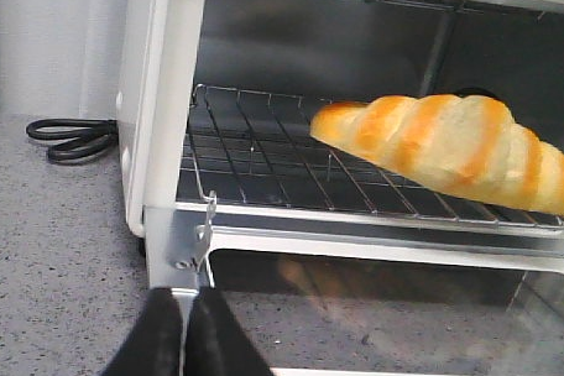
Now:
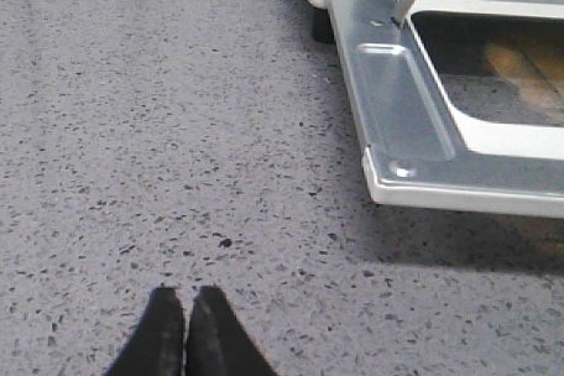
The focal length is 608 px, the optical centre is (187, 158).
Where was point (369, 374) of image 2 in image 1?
out of view
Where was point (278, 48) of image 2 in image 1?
[109, 265]
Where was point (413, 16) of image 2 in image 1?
[211, 254]
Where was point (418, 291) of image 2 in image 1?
out of view
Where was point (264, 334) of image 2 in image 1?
out of view
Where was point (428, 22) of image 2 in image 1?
[224, 255]
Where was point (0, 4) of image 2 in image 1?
out of view
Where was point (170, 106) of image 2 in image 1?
[4, 336]
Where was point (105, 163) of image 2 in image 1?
out of view
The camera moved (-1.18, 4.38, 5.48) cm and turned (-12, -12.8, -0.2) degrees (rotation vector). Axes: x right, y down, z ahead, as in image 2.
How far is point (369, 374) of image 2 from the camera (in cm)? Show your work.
In image 1: out of view, so can't triangulate
Depth by eye ~ 15.8 cm
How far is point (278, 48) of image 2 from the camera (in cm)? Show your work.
In image 1: (109, 265)
Lens distortion: small
Without the rotation = (109, 265) rotated by (12, 12.8, 0.2) degrees = (246, 136)
Parallax in y = 136 - 48 = 88 px
Pixels from centre = 136 - 158 = -22 px
Depth = (focal length * move down - pixels from centre * move ahead) / parallax = (608 * 4.38 - (-22) * 5.48) / 88 = (2663.04 - (-120.56)) / 88 = 2783.6 / 88 = 31.6 cm
